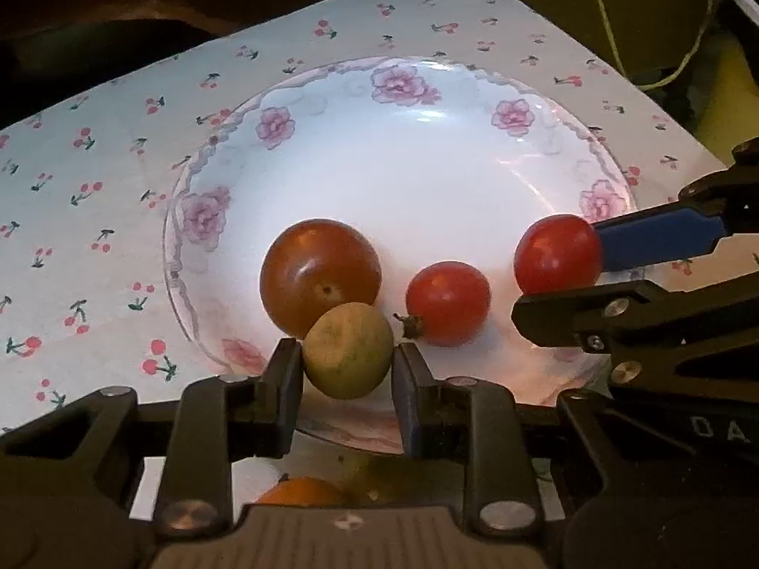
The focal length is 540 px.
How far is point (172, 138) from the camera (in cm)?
27.8
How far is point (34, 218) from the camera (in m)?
0.25
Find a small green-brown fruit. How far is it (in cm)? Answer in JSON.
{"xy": [347, 360], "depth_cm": 14.8}
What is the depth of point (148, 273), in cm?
22.6
